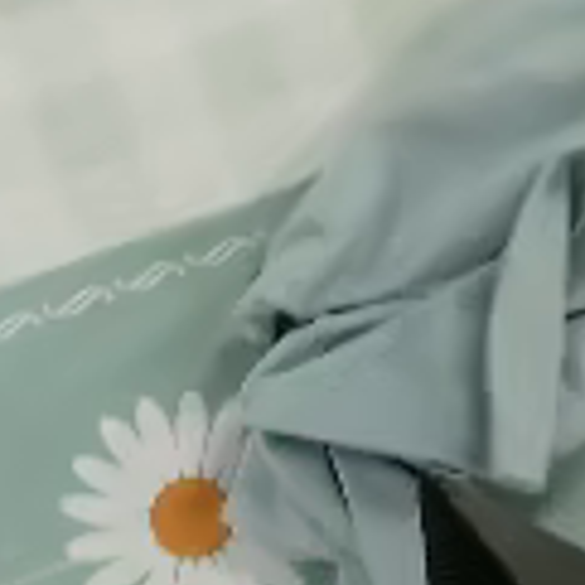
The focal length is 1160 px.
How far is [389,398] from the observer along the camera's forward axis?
538 millimetres

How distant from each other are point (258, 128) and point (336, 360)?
0.369ft

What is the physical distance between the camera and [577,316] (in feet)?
1.817

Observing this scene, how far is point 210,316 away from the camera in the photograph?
0.529 meters

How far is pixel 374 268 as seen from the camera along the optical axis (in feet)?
1.771

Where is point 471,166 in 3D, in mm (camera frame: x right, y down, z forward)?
(83, -58, 549)

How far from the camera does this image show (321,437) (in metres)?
0.532

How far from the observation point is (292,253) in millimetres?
535

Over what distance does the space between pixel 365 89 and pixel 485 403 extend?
0.156 meters

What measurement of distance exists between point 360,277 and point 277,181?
0.192ft

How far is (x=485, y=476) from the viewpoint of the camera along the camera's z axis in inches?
21.30

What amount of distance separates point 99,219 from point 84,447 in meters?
0.104

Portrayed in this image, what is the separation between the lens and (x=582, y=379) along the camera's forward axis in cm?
55.0

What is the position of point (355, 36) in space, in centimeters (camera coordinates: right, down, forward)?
(2.9, -11.9, 54.6)

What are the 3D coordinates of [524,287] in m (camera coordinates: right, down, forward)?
(0.107, -0.002, 0.548)

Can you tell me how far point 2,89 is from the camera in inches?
20.57

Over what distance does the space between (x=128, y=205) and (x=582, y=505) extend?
25.5 cm

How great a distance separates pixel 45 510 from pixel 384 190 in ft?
0.700
